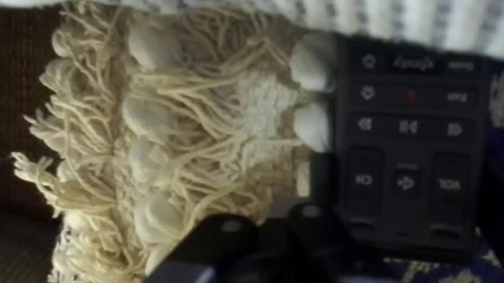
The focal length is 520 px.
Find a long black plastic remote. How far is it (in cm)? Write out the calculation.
Location: (411, 103)
Edge pixels: (335, 143), (482, 156)
Span in the image = sqrt((482 - 335)^2 + (156 - 143)^2) = 148 px
Physical span: about 4.3 cm
Distance from the camera = focal length * physical span / span in the image = 520 * 4.3 / 148 = 15.1 cm
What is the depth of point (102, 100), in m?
0.186
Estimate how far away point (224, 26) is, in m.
0.163
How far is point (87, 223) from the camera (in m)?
0.199
